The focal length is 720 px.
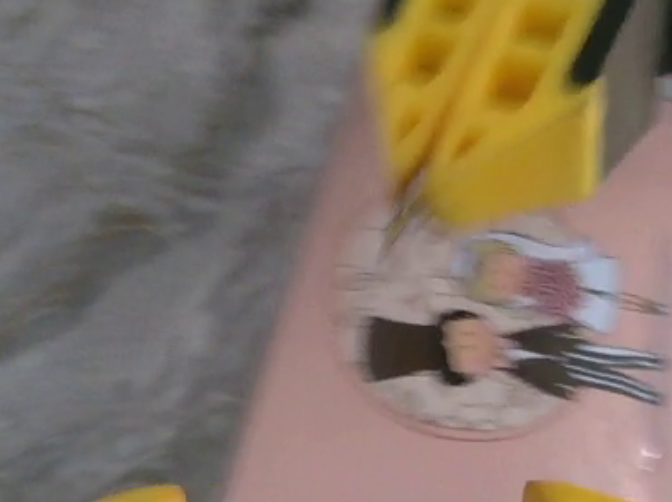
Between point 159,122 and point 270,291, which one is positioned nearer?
point 270,291

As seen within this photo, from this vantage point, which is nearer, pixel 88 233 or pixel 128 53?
pixel 88 233

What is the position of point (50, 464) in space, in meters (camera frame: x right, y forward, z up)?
(-0.146, 0.365, -0.110)

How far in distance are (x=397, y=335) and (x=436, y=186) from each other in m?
0.165

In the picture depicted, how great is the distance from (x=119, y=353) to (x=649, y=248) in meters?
0.272

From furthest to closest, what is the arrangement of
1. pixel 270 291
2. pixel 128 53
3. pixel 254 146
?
1. pixel 128 53
2. pixel 254 146
3. pixel 270 291

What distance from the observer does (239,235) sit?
41.4 cm

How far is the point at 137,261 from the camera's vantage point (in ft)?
1.345

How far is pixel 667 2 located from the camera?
5.56 inches

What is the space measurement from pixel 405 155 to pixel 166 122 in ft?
1.101

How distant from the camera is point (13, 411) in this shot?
0.377 metres

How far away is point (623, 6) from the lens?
0.416 feet

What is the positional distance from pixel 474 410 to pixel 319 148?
8.22 inches

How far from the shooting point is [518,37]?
139mm

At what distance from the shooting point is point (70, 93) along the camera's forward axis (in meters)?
0.461

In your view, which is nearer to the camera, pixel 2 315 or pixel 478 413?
pixel 478 413

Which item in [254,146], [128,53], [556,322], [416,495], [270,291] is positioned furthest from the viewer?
[128,53]

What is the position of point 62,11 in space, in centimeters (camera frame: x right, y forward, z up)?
(-18.8, 49.1, 16.4)

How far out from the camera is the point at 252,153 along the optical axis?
1.430 feet

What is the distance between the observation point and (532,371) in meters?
0.287

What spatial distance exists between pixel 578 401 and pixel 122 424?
0.747 feet

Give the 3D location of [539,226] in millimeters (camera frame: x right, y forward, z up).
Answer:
(90, 313, 11)

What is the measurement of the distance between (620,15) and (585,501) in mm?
87
